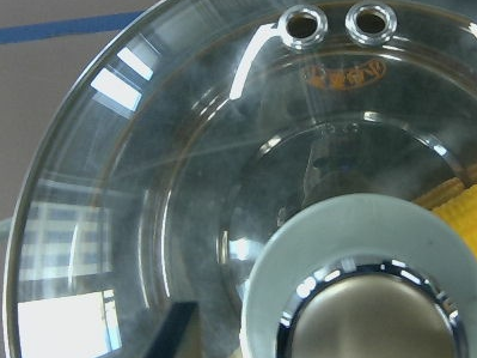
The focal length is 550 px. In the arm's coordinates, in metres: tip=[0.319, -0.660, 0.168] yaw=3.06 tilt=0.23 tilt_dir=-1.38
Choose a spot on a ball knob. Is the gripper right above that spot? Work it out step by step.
Ball knob: pixel (373, 343)
Spot straight below the gripper: (350, 314)
Gap right in the picture ≈ 0.005 m
Gap up in the picture ≈ 0.002 m
Picture right, in the arm's axes = (cos(yaw), sin(yaw)) = (cos(3.06), sin(3.06)) = (-0.997, 0.082)
Picture up, in the arm's axes = (-sin(yaw), cos(yaw)) = (-0.082, -0.997)
Move = gap right × picture right + gap up × picture up = 0.005 × (-0.997, 0.082) + 0.002 × (-0.082, -0.997) = (-0.005, -0.002) m
Goal = tip + move = (0.319, -0.660) + (-0.005, -0.002) = (0.314, -0.662) m
Length of the move = √((-0.005)² + (-0.002)²) = 0.005 m
Lined up (within 0.02 m)? 0.005 < 0.02, so yes
